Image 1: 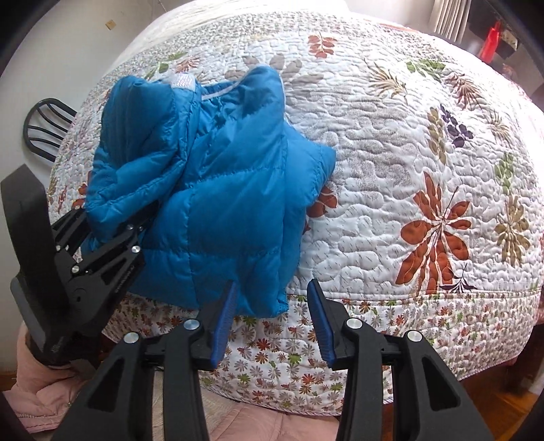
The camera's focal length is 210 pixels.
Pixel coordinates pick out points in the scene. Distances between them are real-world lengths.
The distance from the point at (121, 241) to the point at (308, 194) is 15.8 cm.
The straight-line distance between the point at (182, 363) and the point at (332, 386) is 19.3 cm.
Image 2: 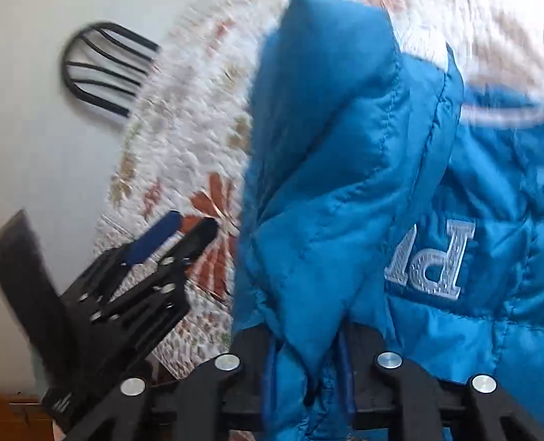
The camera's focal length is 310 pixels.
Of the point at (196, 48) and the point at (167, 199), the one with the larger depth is the point at (196, 48).
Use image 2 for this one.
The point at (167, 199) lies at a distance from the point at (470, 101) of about 41.4 cm.
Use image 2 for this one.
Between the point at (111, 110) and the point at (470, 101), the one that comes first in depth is the point at (470, 101).
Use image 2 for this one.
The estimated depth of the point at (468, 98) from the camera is 20.5 cm.
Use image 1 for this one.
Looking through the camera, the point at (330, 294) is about 19.5 cm away.
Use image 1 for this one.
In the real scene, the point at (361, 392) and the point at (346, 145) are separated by 23.2 cm, point to point.
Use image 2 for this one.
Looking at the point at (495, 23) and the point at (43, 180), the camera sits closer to the point at (495, 23).
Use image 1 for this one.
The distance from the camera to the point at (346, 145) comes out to 21.4 cm.
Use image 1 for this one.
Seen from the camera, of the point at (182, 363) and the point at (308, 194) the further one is the point at (308, 194).
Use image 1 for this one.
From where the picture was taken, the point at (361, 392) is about 4.2 cm away.
